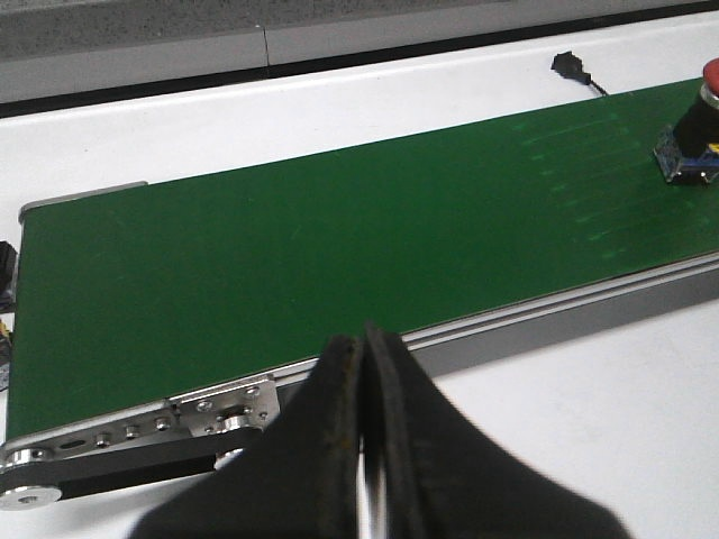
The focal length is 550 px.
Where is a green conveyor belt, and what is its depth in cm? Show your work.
Position in the image: (165, 289)
Opposite edges: (15, 325), (654, 161)
Apparent size = √((654 − 15)² + (325 − 161)²) = 660 px
Actual size ≈ 40.6 cm
Distance from the camera = focal length × actual size ÷ apparent size = 550 × 40.6 ÷ 660 = 33.8 cm
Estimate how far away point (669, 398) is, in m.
0.35
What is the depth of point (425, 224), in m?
0.34
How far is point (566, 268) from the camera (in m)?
0.33
